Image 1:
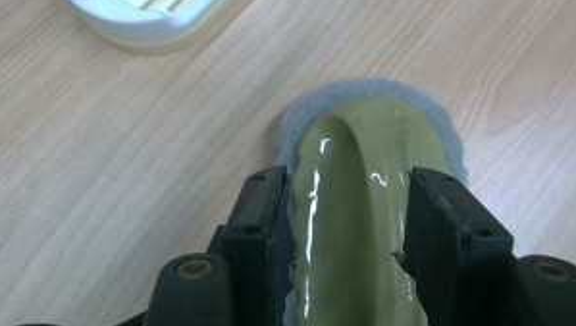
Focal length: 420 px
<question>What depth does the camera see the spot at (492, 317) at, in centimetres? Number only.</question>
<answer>7.3</answer>
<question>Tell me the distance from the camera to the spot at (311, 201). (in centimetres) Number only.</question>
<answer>15.5</answer>
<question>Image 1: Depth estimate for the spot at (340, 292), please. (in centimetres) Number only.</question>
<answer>14.6</answer>
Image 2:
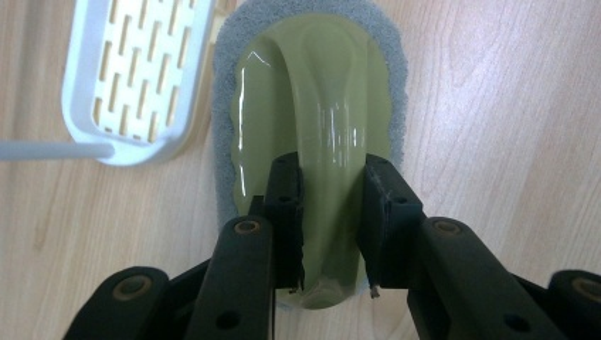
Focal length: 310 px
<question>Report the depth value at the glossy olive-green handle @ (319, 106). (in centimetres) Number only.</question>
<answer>9.3</answer>
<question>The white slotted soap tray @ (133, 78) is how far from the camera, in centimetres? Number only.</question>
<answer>16.8</answer>
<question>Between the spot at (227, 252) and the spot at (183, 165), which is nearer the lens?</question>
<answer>spot at (227, 252)</answer>
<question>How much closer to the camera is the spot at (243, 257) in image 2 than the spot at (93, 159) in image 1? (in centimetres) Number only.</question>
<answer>12.3</answer>
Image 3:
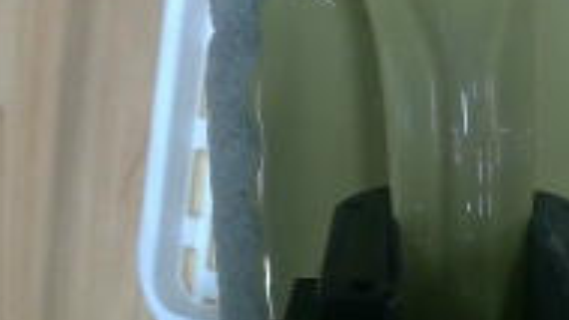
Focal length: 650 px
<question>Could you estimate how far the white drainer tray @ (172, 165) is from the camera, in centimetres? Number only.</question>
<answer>21.1</answer>
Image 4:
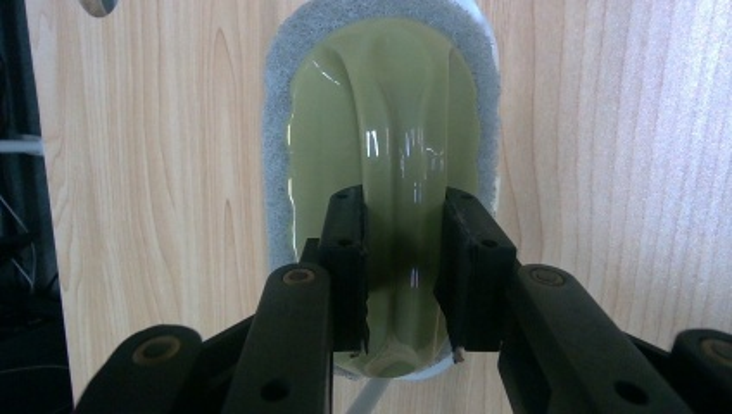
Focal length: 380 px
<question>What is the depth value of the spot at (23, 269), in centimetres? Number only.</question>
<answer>136.6</answer>
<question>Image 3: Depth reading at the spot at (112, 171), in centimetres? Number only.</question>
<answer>24.5</answer>
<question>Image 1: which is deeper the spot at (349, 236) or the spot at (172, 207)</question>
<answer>spot at (172, 207)</answer>
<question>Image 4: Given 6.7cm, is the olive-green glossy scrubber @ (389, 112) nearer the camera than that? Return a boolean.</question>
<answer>false</answer>
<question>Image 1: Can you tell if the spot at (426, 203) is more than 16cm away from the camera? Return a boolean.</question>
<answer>false</answer>
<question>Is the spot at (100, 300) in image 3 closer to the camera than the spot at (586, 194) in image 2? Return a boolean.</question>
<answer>false</answer>
